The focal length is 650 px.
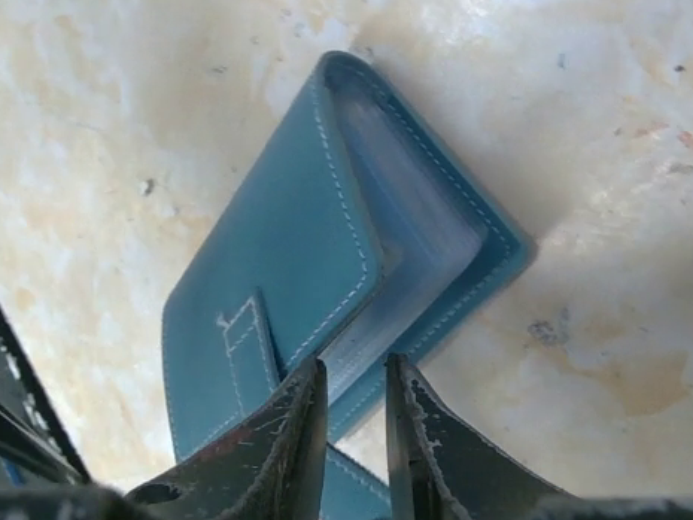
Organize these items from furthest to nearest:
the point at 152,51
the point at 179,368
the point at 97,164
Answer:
the point at 97,164 > the point at 152,51 > the point at 179,368

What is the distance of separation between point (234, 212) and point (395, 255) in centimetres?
5.5

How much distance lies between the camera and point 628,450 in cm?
15.1

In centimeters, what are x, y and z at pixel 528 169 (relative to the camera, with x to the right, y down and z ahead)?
(4.4, -2.2, 15.6)

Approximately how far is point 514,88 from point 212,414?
116mm

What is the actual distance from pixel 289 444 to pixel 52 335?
0.935ft

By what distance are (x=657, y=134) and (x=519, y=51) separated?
38mm

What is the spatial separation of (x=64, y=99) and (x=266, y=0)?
0.131 m

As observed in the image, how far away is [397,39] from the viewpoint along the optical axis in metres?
0.174

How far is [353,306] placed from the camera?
13.4cm

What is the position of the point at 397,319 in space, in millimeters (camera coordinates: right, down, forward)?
(13, 15, 159)

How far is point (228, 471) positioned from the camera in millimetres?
81

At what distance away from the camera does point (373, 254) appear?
0.131m

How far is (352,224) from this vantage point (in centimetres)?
13.7

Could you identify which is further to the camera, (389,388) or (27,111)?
(27,111)

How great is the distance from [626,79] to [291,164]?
0.079m

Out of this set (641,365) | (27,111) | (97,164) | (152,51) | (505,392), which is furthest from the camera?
(27,111)

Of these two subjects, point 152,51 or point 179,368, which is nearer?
point 179,368

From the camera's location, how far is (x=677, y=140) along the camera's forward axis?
133 millimetres

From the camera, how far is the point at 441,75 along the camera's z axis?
167 mm

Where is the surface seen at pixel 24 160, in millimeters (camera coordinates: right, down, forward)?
(-158, -49, 324)

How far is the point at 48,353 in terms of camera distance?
34.6 centimetres

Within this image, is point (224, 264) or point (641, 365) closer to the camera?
point (641, 365)
